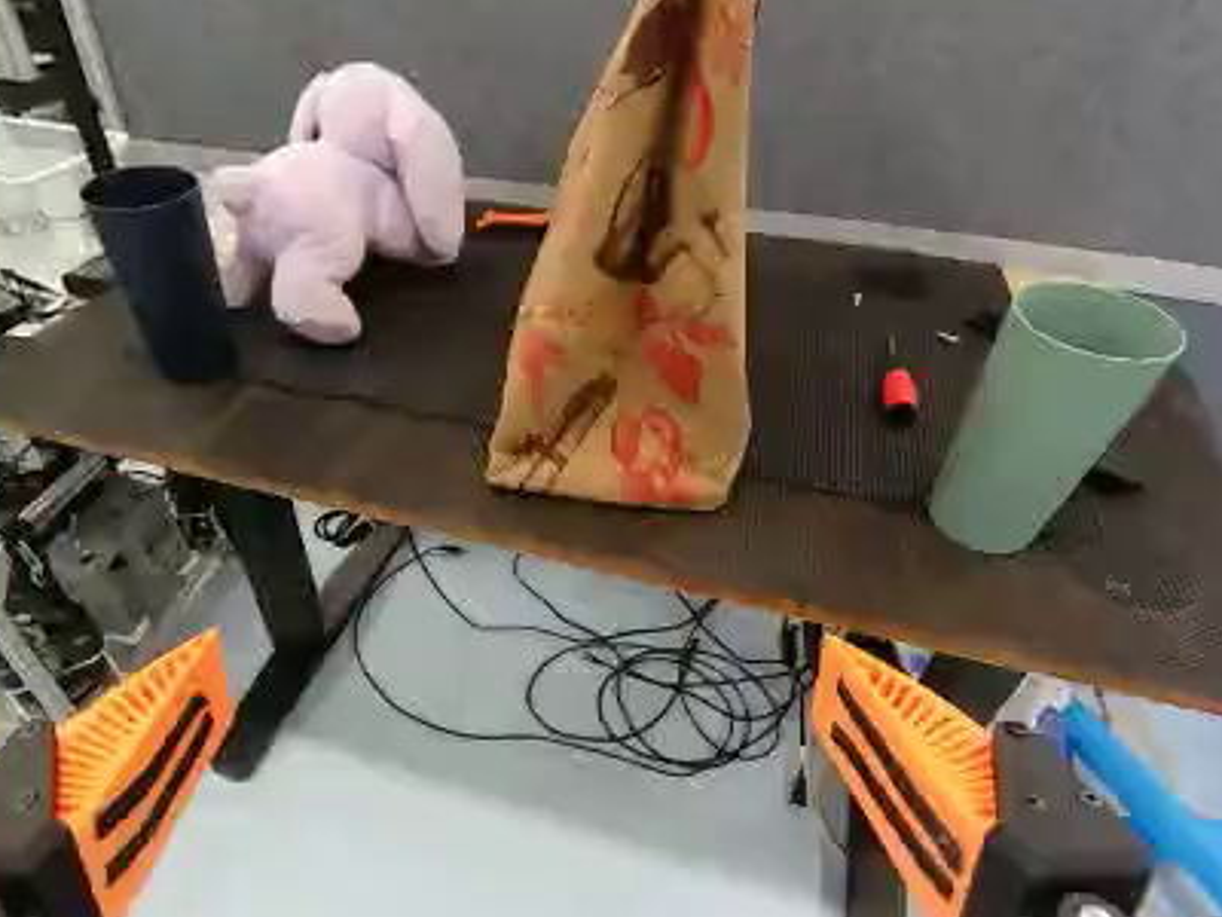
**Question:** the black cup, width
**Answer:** approximately 3.0 inches

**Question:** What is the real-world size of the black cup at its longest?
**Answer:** approximately 6.9 inches

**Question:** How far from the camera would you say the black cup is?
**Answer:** approximately 22.2 inches

